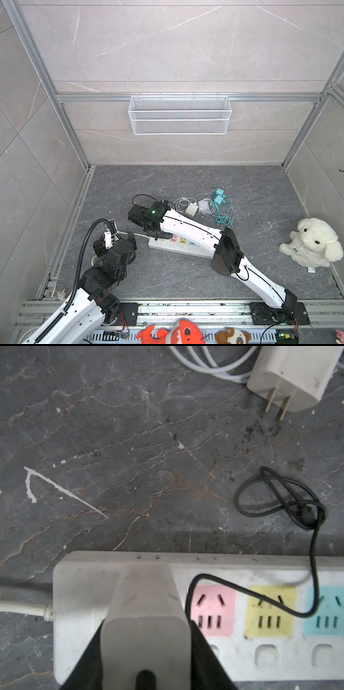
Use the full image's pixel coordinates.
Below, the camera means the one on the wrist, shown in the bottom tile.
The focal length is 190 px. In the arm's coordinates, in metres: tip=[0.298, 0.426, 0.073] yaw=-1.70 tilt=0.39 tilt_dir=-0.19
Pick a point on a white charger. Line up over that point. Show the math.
White charger: at (292, 379)
Spot straight below the gripper: (149, 628)
Gap right in the image ≈ 0.093 m
Gap up in the image ≈ 0.131 m
Image right, in the arm's axes = (cos(yaw), sin(yaw)) = (cos(-1.70), sin(-1.70)) = (-0.129, -0.992)
Image up, in the arm's axes = (-sin(yaw), cos(yaw)) = (0.992, -0.129)
Move = gap right * image right + gap up * image up = 0.093 * (-0.129, -0.992) + 0.131 * (0.992, -0.129) = (0.118, -0.109) m
Goal = tip + move = (0.298, 0.426) + (0.118, -0.109) = (0.416, 0.317) m
Distance to move = sqrt(0.118^2 + (-0.109)^2) = 0.161 m
Lined up before the move (within 0.02 m)? 0.161 >= 0.02, so no
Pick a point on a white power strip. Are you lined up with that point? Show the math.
White power strip: at (274, 659)
Spot straight below the gripper: (149, 628)
Gap right in the image ≈ 0.088 m
Gap up in the image ≈ -0.044 m
Image right, in the arm's axes = (cos(yaw), sin(yaw)) = (cos(-1.70), sin(-1.70)) = (-0.129, -0.992)
Image up, in the arm's axes = (-sin(yaw), cos(yaw)) = (0.992, -0.129)
Move = gap right * image right + gap up * image up = 0.088 * (-0.129, -0.992) + (-0.044) * (0.992, -0.129) = (-0.055, -0.082) m
Goal = tip + move = (0.298, 0.426) + (-0.055, -0.082) = (0.243, 0.344) m
Distance to move = sqrt((-0.055)^2 + (-0.082)^2) = 0.099 m
Lined up (within 0.02 m)? 0.099 >= 0.02, so no
